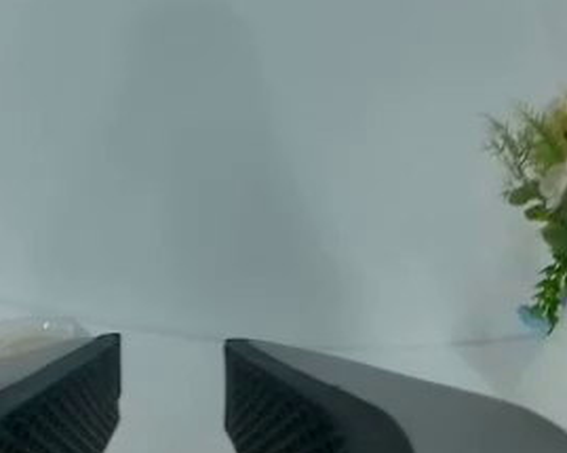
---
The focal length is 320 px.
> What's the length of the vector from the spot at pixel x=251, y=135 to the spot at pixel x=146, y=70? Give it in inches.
7.4 inches
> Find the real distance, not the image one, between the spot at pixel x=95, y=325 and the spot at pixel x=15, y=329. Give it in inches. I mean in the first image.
5.2 inches
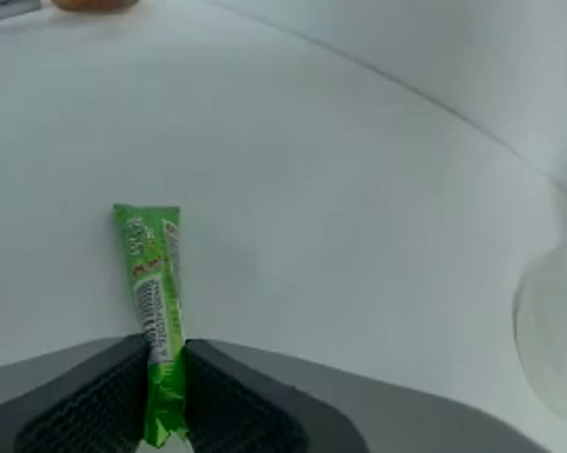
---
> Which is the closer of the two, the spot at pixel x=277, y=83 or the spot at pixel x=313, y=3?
The spot at pixel x=277, y=83
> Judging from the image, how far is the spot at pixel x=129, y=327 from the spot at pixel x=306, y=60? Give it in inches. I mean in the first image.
19.4 inches
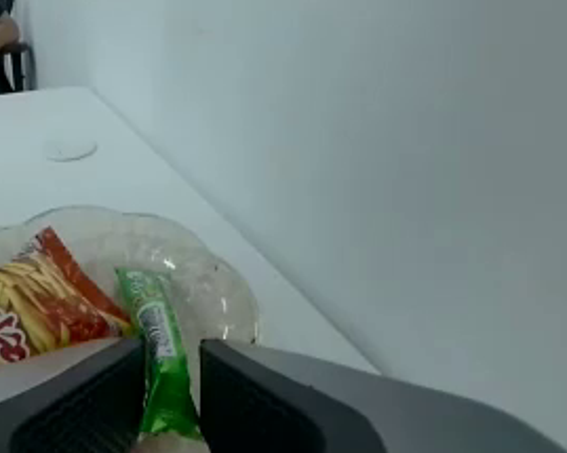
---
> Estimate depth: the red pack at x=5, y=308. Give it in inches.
3.4 inches
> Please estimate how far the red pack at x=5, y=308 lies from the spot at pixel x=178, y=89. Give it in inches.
8.7 inches
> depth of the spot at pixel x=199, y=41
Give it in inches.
8.3 inches
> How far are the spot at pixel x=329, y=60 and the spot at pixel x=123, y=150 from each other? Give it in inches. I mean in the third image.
8.8 inches
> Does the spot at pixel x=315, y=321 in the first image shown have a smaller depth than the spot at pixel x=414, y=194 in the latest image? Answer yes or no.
No
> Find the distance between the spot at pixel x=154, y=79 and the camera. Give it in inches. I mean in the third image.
10.5 inches
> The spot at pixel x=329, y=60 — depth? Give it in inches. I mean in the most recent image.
6.1 inches
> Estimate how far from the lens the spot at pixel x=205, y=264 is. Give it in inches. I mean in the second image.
6.3 inches
